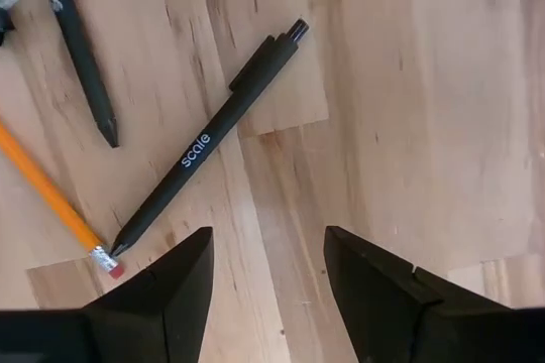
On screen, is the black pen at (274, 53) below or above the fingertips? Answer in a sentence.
In the frame, the black pen at (274, 53) is above the fingertips.
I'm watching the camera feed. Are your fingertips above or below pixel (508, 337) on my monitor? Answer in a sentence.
The fingertips appear above pixel (508, 337) in the image.
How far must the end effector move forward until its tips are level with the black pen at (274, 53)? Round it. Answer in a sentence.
Only counting the approach direction, the black pen at (274, 53) is forward of the fingertip plane by 6 centimetres.
